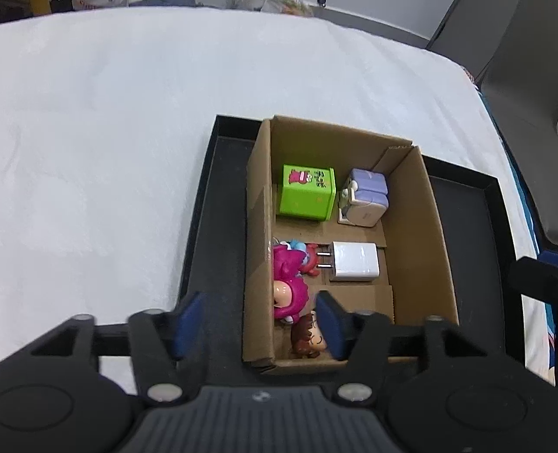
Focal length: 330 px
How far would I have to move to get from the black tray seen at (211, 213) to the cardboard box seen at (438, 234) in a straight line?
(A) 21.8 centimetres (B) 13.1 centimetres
A
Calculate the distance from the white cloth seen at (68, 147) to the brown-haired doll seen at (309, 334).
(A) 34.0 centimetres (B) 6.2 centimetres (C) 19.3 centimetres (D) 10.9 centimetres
A
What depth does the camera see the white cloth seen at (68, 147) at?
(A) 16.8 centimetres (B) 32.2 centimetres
B
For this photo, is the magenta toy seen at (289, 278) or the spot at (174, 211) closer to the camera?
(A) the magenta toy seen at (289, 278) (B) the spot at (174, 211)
A
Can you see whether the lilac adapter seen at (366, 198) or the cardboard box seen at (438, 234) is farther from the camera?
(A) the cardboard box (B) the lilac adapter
B
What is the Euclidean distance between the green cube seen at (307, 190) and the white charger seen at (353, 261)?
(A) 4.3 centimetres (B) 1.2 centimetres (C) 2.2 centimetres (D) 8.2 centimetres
D
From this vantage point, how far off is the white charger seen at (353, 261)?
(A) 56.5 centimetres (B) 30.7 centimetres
B
